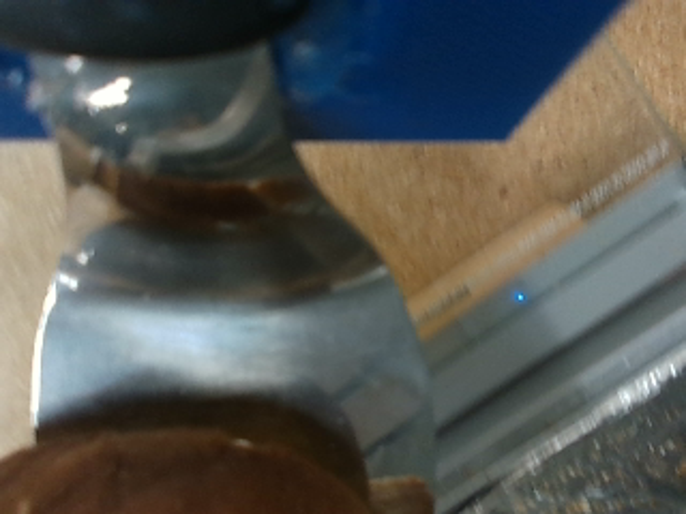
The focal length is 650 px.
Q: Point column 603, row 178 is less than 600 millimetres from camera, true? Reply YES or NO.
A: YES
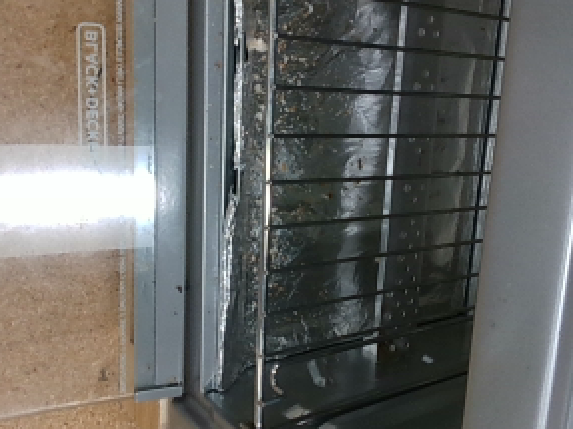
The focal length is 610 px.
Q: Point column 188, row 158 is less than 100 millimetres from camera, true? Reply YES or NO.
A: NO
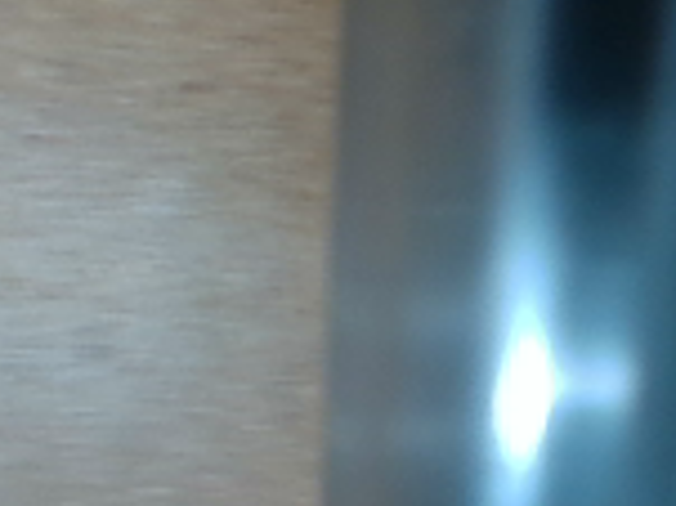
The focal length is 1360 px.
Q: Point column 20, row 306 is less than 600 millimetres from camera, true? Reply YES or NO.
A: YES
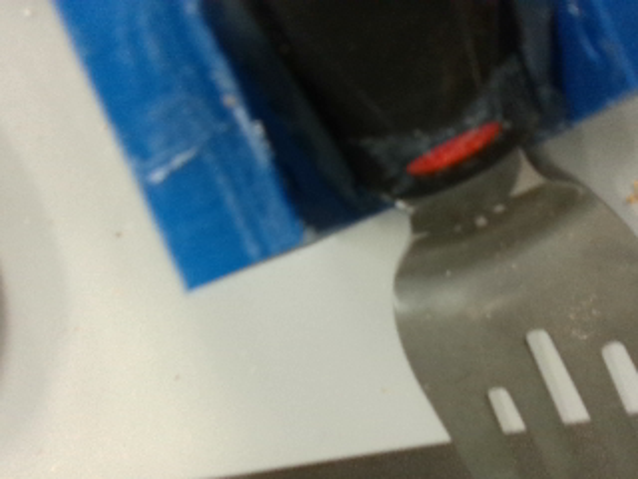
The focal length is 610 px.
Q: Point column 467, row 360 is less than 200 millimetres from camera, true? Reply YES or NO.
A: YES
